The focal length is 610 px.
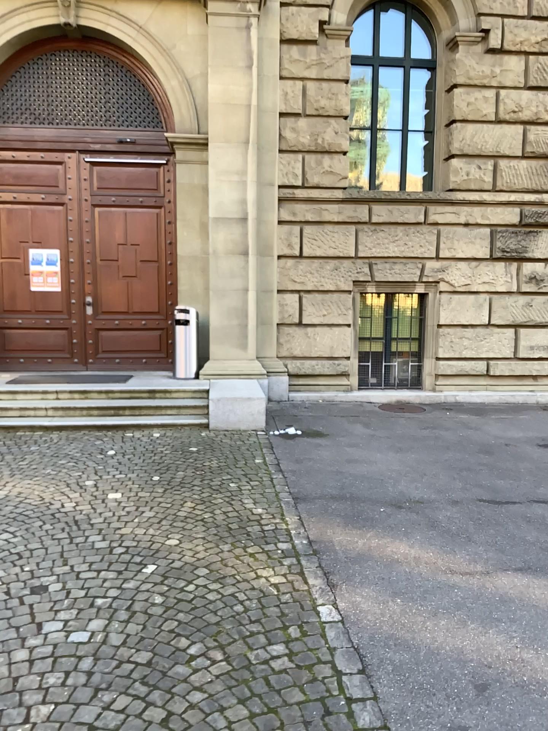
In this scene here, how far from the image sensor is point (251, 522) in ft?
14.4

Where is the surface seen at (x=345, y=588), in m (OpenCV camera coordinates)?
(0.41, 1.30, 3.43)

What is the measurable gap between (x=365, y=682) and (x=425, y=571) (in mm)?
1158

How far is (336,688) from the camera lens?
8.46 feet

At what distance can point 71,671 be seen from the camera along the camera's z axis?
2697 millimetres

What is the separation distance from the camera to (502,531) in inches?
167

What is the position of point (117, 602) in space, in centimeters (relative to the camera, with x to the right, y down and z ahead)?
(-84, 131, 326)

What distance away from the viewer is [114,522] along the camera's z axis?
4.32m

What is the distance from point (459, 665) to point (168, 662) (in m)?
1.32

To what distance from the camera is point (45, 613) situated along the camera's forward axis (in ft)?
10.3

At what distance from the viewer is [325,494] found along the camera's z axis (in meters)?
4.98

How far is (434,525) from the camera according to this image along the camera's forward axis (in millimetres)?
4359

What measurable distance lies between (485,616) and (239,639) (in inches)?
50.2

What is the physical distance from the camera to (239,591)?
3.40 metres

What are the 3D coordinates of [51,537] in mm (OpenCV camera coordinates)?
(-1482, 1200, 4066)
